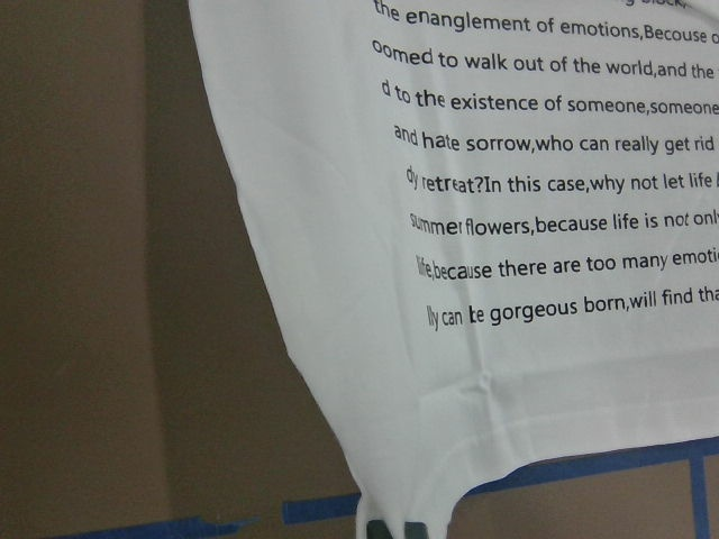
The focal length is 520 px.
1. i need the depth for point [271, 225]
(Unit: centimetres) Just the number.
22.2
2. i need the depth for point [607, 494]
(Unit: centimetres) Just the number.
28.3
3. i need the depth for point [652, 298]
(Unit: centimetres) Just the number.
29.0
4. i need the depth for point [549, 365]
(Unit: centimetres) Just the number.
27.8
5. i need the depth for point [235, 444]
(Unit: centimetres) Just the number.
24.6
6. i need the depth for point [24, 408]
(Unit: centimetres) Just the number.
22.9
